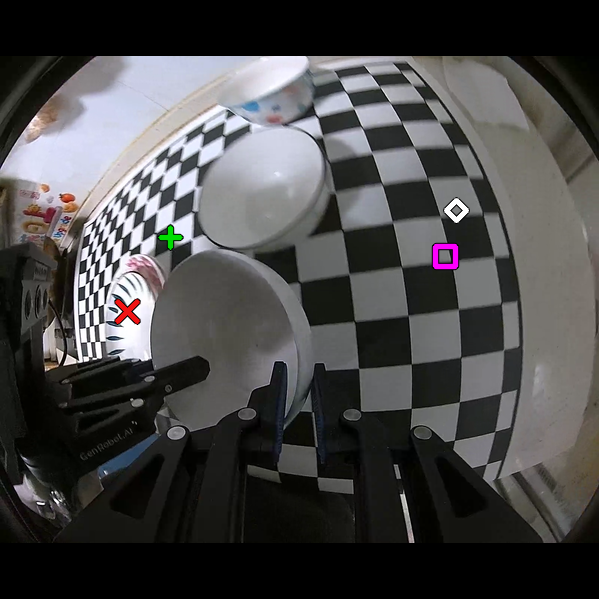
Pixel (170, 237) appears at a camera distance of 10.7 in.
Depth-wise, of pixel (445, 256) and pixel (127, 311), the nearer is pixel (445, 256).
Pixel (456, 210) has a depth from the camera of 5.9 in.
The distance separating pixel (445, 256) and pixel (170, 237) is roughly 12.6 in.
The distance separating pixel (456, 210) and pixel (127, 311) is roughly 16.4 in.
